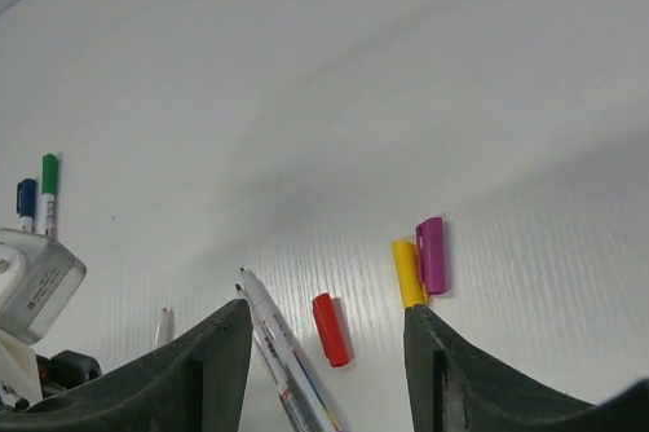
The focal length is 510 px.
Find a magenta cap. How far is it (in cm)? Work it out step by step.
Position in the image: (431, 229)
Edge pixels: (429, 219), (435, 294)
Size in pixels = √((435 − 429)² + (294 − 219)²) = 75 px
Actual size ≈ 4.1 cm
Depth = focal length × actual size ÷ size in pixels = 510 × 4.1 ÷ 75 = 27.9 cm
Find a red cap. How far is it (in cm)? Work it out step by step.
Position in the image: (327, 322)
Edge pixels: (319, 296), (341, 367)
Size in pixels = √((341 − 319)² + (367 − 296)²) = 74 px
Actual size ≈ 4.2 cm
Depth = focal length × actual size ÷ size in pixels = 510 × 4.2 ÷ 74 = 28.9 cm
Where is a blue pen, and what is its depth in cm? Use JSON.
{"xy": [25, 190], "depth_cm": 47.1}
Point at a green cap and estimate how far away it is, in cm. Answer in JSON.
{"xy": [48, 163], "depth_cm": 46.6}
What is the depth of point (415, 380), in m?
0.121
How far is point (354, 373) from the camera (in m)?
0.285
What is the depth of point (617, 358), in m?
0.229
